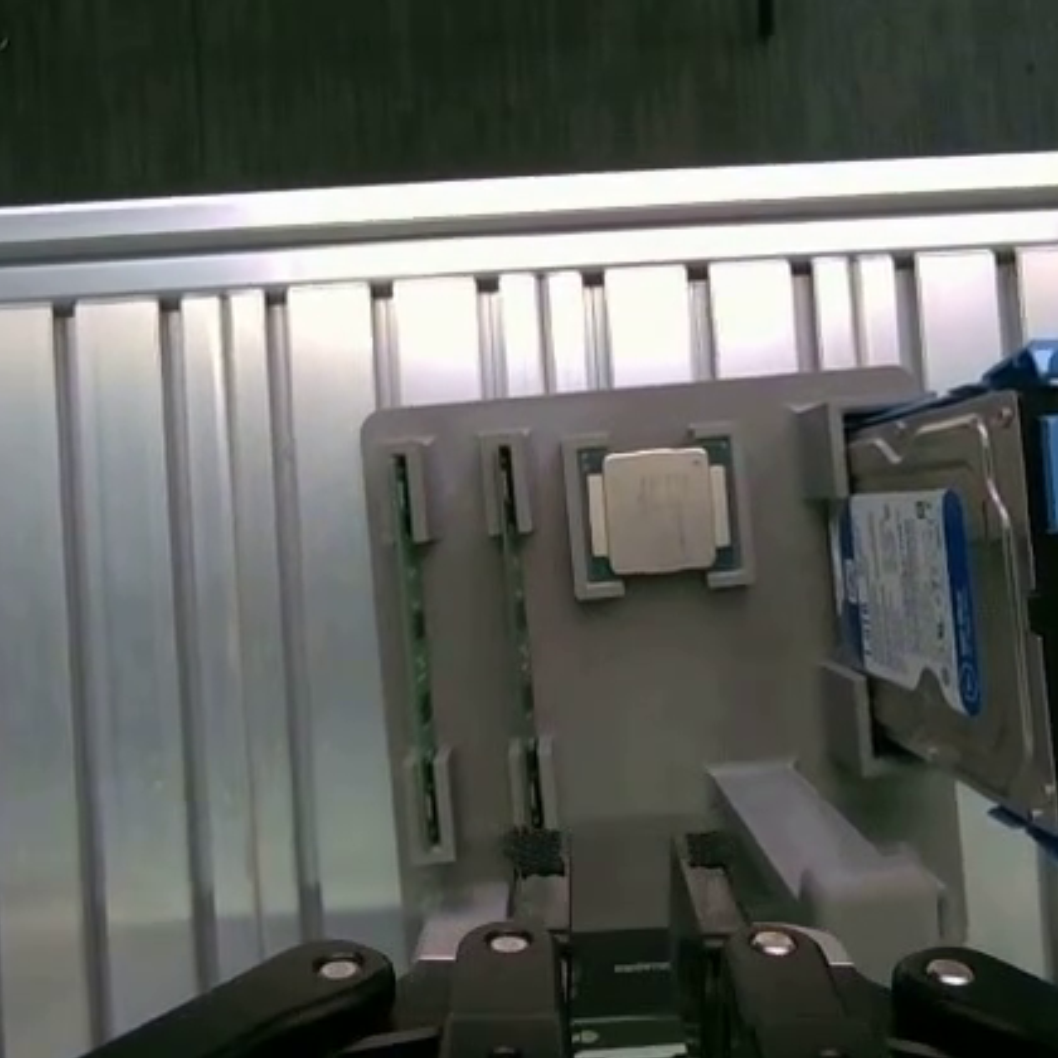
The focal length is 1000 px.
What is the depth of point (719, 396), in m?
0.369
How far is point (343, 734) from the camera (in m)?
0.365
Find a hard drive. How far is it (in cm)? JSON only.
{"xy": [986, 515], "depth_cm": 23.8}
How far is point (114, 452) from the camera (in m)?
0.367
